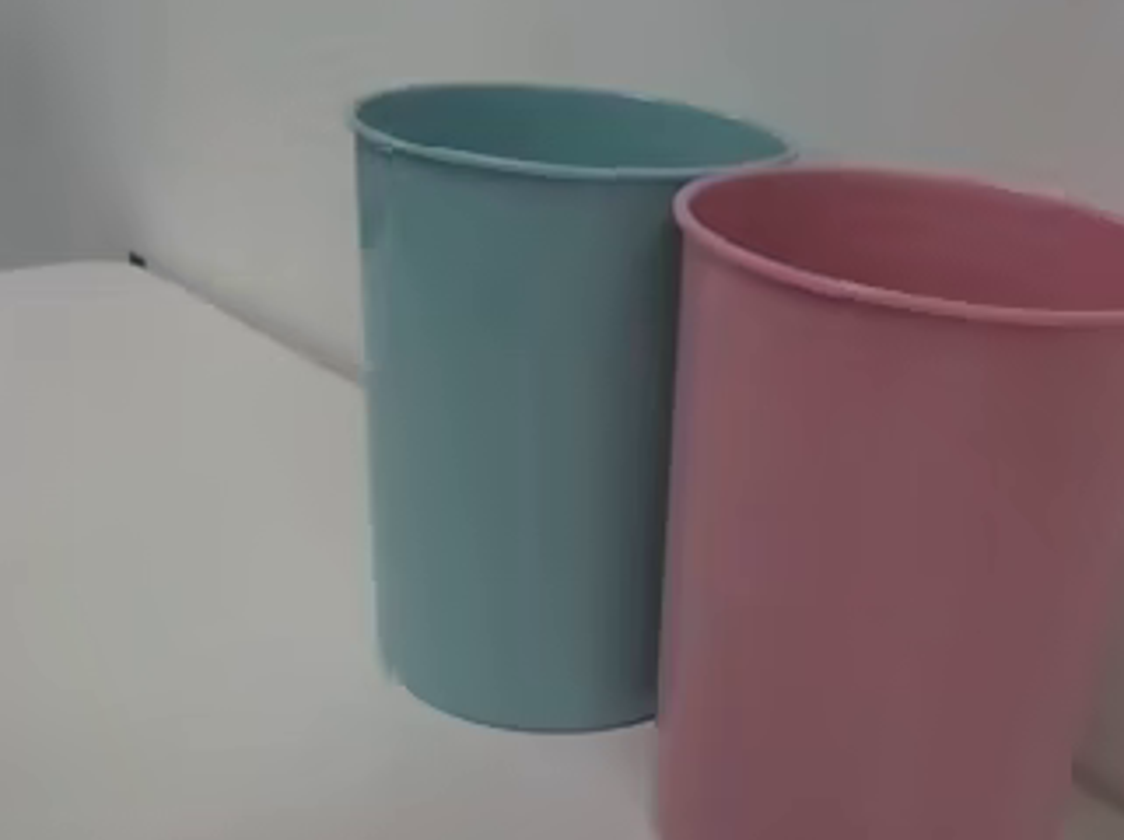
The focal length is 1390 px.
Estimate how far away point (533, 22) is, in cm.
64.5
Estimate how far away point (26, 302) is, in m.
0.93
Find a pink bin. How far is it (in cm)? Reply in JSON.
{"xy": [905, 491], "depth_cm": 38.3}
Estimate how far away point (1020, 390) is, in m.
0.36
